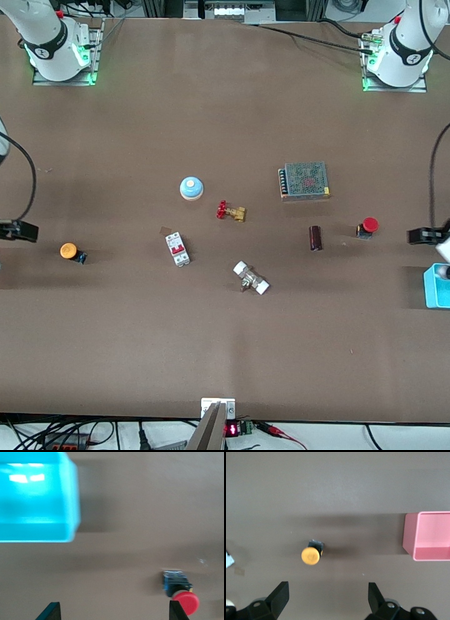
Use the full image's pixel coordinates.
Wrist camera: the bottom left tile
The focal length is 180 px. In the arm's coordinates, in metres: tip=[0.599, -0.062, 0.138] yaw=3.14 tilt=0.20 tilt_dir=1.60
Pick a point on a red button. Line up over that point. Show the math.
Red button: pixel (184, 601)
Going straight down, the gripper lands at: (120, 547)
Offset right in the picture ~ 0.088 m
Offset up in the picture ~ -0.055 m
Picture right, in the arm's axes = (cos(yaw), sin(yaw)) = (cos(3.14), sin(3.14)) = (-1.000, 0.002)
Picture up, in the arm's axes = (-sin(yaw), cos(yaw)) = (-0.002, -1.000)
Move = offset right * picture right + offset up * picture up = 0.088 * (-1.000, 0.002) + (-0.055) * (-0.002, -1.000) = (-0.088, 0.055) m
New position = tip + move = (0.599, -0.062) + (-0.088, 0.055) = (0.511, -0.007) m
Distance to move = sqrt((-0.088)**2 + 0.055**2) = 0.104 m
Lined up before moving (within 0.02 m)? 0.104 >= 0.02, so no
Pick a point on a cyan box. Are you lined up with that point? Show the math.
Cyan box: pixel (22, 496)
Going straight down, the gripper lands at: (120, 547)
Offset right in the picture ~ -0.147 m
Offset up in the picture ~ 0.088 m
Picture right, in the arm's axes = (cos(yaw), sin(yaw)) = (cos(3.14), sin(3.14)) = (-1.000, 0.002)
Picture up, in the arm's axes = (-sin(yaw), cos(yaw)) = (-0.002, -1.000)
Move = offset right * picture right + offset up * picture up = -0.147 * (-1.000, 0.002) + 0.088 * (-0.002, -1.000) = (0.147, -0.088) m
New position = tip + move = (0.599, -0.062) + (0.147, -0.088) = (0.746, -0.150) m
Distance to move = sqrt(0.147**2 + (-0.088)**2) = 0.171 m
Lined up (within 0.02 m)? 0.171 >= 0.02, so no
